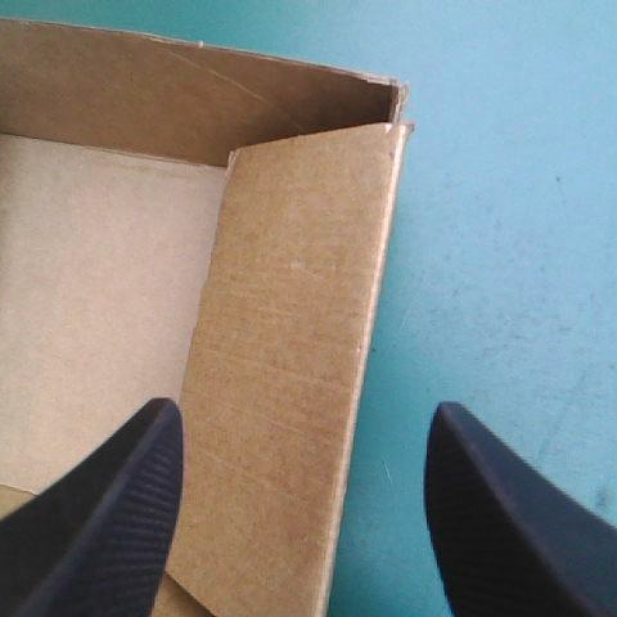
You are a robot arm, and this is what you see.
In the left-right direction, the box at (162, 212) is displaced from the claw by 0.07 metres to the left.
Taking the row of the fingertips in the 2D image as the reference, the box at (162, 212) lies above it.
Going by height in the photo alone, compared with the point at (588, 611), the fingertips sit higher.
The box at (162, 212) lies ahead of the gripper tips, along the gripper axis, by 0.21 metres.
